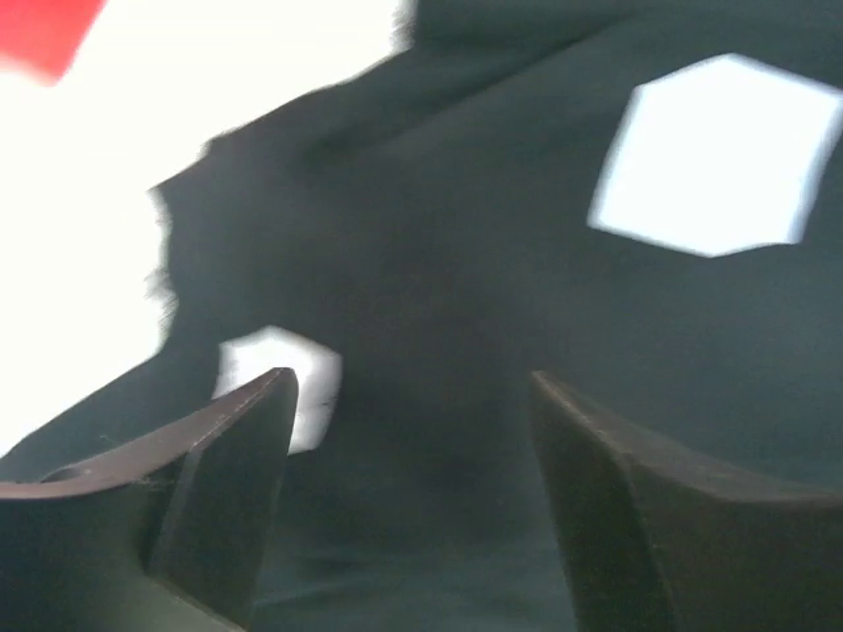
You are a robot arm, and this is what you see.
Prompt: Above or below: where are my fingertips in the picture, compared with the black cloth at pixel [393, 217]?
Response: below

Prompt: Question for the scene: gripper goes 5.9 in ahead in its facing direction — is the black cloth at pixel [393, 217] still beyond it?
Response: no

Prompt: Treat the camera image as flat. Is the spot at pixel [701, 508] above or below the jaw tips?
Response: below

